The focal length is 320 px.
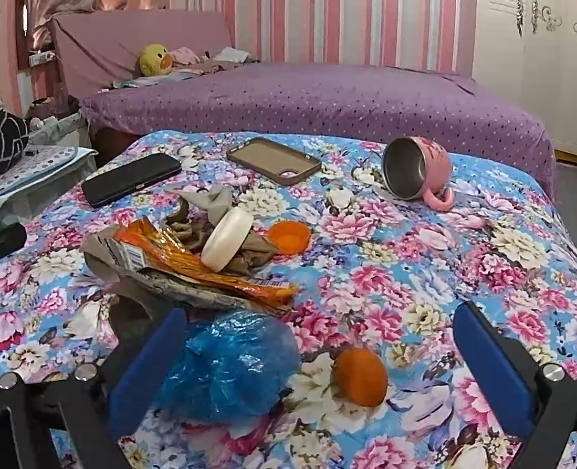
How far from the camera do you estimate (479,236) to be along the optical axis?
0.298m

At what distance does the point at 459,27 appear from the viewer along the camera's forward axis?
208.3cm

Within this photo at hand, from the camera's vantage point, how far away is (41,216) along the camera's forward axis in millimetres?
363

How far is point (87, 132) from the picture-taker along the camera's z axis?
1.299m

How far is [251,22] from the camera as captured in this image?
259.6 centimetres

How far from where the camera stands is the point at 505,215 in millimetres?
324

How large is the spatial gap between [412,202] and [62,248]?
417mm

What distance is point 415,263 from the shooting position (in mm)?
277

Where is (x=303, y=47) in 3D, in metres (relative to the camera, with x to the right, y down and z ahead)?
(0.111, -1.707, 2.614)

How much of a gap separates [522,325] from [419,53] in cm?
286.7

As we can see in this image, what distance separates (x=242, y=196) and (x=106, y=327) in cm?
23.0

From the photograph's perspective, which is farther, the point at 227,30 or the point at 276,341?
the point at 227,30

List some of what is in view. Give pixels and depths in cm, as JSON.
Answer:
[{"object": "purple bed", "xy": [317, 96], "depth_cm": 104.4}, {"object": "orange snack wrapper", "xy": [207, 267], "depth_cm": 26.6}, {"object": "orange fruit", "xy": [359, 377], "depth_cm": 17.2}, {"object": "white round lid", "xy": [226, 240], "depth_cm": 25.6}, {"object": "orange cap", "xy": [289, 235], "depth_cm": 30.9}, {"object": "tipped pink mug", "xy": [417, 169], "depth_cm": 36.3}]

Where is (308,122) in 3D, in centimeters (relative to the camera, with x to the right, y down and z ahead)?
(6.3, -37.4, 103.2)

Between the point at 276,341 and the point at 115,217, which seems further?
the point at 115,217

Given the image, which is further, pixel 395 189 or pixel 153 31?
pixel 153 31

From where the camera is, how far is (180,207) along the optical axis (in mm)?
305

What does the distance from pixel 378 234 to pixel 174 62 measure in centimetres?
214.4
